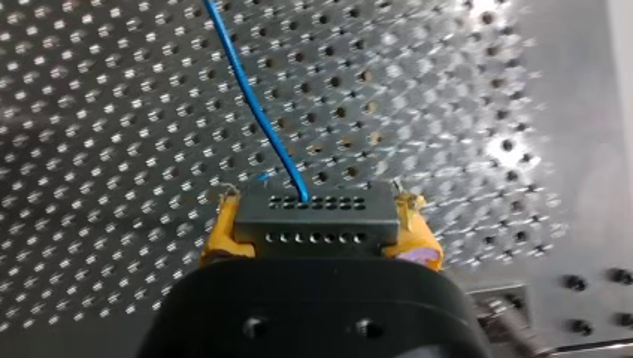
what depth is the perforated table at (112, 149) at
31.0 cm.
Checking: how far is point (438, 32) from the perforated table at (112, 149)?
23.1 cm.
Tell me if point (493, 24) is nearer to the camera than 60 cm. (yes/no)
Yes.
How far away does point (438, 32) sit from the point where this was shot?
29.0 cm.
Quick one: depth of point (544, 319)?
30.8 cm.
